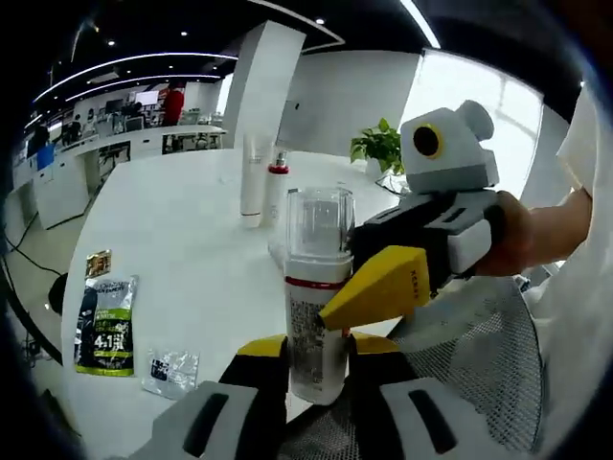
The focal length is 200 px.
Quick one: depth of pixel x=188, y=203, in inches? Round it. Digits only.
17
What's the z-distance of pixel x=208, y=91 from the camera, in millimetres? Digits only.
4017
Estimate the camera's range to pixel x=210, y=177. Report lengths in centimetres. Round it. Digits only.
59
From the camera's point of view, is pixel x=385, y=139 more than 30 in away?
yep
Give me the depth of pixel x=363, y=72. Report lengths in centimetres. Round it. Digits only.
215
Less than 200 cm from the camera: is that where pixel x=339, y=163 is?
yep
